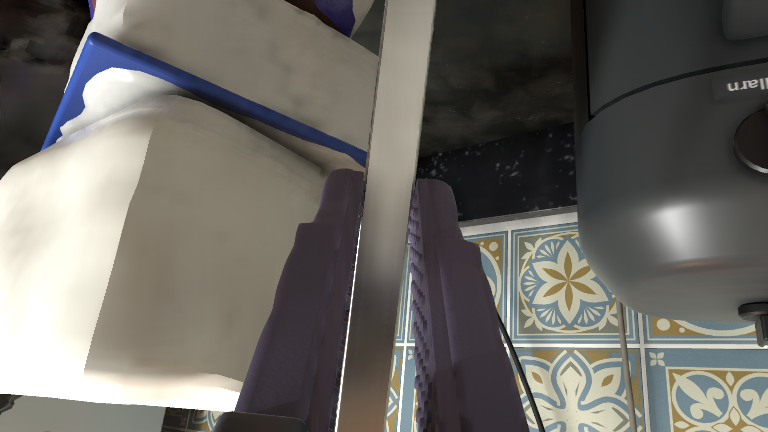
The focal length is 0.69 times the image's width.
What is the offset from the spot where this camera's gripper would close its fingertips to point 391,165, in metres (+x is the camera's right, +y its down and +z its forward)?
(0.001, -0.010, -0.002)

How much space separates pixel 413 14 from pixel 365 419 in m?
0.127

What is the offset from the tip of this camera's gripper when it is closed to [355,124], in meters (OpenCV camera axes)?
(-0.016, -0.044, 0.121)

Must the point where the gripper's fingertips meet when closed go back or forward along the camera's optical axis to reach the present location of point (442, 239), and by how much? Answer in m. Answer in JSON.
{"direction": "back", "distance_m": 0.039}

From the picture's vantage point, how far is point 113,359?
0.181m

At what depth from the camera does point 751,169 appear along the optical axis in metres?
0.280

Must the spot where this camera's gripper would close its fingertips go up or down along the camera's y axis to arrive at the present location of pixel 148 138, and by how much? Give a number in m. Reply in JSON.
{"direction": "up", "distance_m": 0.025}

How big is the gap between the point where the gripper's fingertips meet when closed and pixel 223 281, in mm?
89

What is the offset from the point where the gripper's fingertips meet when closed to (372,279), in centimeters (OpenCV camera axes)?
(-0.5, 2.5, -0.1)

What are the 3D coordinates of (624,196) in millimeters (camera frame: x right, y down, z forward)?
(147, -12, 326)

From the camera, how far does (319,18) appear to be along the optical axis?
30.5 centimetres

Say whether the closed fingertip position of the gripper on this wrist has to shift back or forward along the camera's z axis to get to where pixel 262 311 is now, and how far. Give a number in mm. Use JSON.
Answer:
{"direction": "forward", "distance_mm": 60}

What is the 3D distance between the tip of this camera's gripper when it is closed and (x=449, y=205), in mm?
26

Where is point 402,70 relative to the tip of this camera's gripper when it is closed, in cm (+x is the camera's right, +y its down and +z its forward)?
(0.5, -4.0, -0.2)

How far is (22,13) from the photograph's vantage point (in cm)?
38.5

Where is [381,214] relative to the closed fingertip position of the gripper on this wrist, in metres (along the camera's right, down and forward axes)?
(-0.002, 0.005, -0.002)

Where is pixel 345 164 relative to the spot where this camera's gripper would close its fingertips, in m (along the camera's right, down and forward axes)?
(-0.022, -0.022, 0.120)

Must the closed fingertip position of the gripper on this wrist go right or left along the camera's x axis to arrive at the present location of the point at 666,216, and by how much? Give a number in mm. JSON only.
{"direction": "right", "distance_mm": 162}
